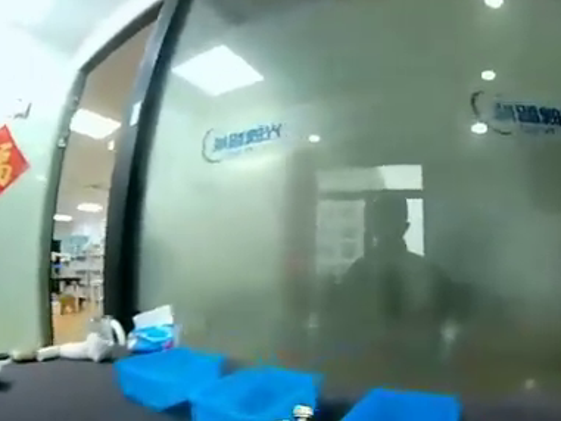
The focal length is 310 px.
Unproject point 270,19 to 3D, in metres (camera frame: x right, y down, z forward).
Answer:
(-0.041, -0.582, 0.814)

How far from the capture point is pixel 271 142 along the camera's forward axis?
28.03 inches

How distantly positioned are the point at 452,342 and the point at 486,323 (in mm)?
70

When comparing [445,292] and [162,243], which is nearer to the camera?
[445,292]

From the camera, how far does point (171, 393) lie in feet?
1.247

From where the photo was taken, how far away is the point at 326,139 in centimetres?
64.2

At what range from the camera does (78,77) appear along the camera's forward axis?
1.610 metres

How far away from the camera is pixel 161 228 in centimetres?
86.5

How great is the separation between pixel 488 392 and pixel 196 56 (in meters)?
1.202

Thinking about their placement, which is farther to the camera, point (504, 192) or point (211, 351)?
point (211, 351)

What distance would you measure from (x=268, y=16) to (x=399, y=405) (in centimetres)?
100.1

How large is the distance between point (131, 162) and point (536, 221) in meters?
1.067

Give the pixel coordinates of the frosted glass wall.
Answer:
(407, 180)

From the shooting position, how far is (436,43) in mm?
554

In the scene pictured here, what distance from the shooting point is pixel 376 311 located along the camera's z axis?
0.521 metres

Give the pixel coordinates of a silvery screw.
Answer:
[299,415]

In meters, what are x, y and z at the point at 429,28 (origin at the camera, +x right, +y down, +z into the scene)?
(0.316, -0.437, 0.568)

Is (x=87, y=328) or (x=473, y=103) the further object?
(x=87, y=328)

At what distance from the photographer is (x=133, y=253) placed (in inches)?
35.81
